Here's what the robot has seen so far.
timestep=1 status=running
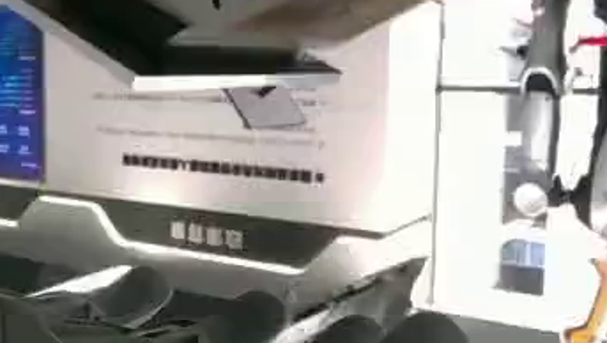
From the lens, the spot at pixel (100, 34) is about 88.3cm away.
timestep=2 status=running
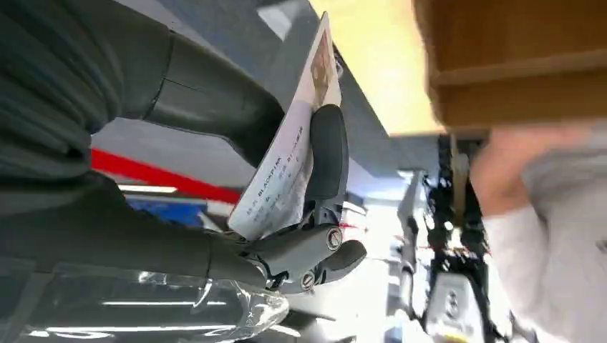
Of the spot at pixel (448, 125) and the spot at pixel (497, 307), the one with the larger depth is the spot at pixel (497, 307).
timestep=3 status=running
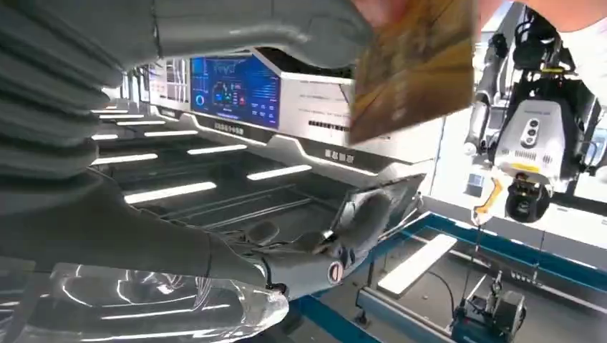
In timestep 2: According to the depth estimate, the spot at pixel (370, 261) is 566.8cm from the camera.
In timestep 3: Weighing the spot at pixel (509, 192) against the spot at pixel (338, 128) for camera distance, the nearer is the spot at pixel (509, 192).
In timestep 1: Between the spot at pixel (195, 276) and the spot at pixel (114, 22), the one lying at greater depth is the spot at pixel (195, 276).
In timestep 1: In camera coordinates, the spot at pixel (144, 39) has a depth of 90.4cm.
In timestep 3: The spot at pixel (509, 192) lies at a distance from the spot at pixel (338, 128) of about 409.1cm.
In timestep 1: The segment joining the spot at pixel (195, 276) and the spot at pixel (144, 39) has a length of 494.1cm.
